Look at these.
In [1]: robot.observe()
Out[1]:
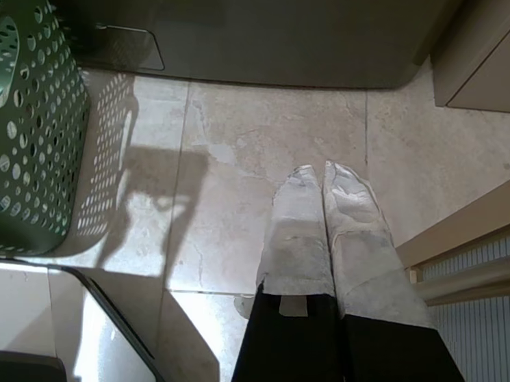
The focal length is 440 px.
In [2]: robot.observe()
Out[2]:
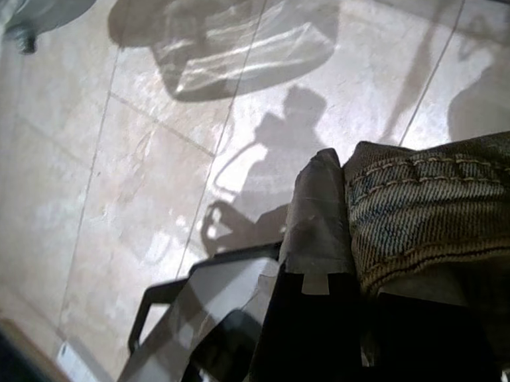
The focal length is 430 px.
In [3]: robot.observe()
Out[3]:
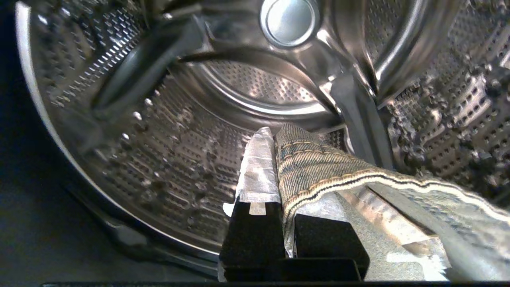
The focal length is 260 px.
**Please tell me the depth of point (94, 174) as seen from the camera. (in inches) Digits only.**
10.6

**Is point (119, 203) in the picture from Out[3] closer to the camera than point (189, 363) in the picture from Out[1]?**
Yes.

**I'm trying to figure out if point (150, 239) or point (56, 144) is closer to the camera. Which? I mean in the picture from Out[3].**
point (56, 144)

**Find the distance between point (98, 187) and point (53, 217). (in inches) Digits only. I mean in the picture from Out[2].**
8.2

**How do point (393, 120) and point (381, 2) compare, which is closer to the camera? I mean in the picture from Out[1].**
point (381, 2)

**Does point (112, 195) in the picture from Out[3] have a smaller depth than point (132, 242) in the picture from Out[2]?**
Yes.

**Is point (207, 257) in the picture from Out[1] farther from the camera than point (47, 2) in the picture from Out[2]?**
Yes.

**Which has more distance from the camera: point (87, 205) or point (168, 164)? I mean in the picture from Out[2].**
point (87, 205)

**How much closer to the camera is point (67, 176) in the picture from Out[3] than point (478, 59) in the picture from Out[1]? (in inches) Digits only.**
16.8

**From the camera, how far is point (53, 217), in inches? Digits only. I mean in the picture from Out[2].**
47.3

